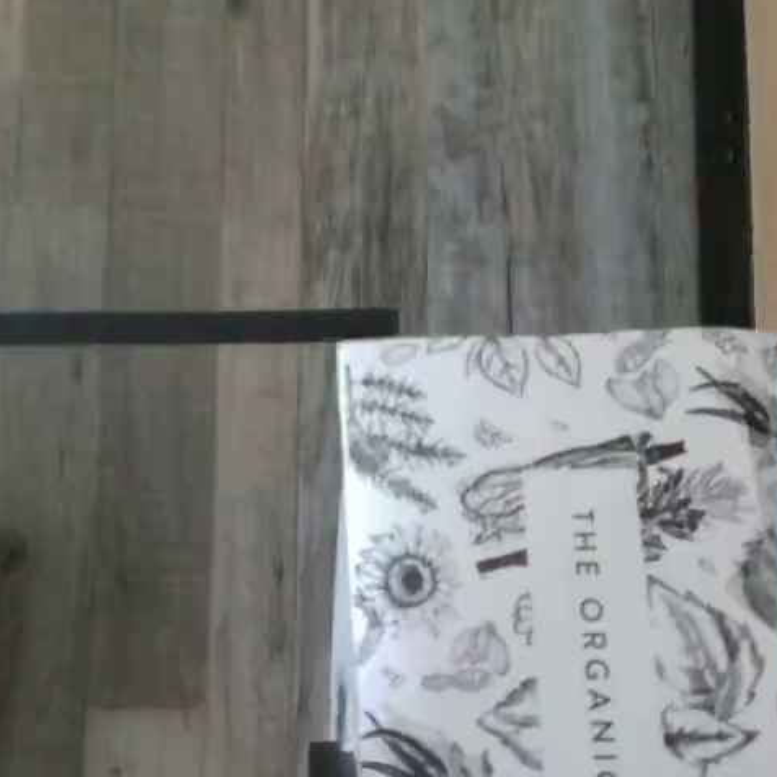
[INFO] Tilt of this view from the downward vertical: 10°
